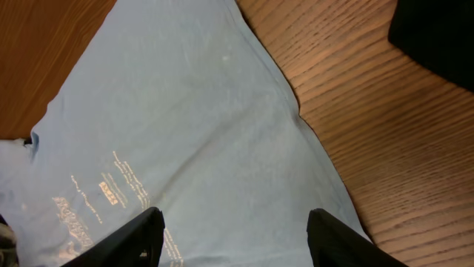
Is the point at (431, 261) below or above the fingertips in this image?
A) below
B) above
A
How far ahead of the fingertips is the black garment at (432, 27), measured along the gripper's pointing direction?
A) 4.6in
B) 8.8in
A
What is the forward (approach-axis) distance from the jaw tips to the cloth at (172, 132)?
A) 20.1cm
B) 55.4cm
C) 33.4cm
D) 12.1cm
A
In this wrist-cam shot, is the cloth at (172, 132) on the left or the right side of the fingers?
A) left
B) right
A
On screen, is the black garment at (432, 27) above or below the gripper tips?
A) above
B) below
A
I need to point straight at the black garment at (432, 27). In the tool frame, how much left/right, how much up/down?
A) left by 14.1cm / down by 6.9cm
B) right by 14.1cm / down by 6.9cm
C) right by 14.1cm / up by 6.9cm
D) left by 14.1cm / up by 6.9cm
C
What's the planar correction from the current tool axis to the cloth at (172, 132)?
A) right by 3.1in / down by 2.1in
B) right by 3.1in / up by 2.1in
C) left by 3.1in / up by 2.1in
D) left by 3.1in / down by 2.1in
D
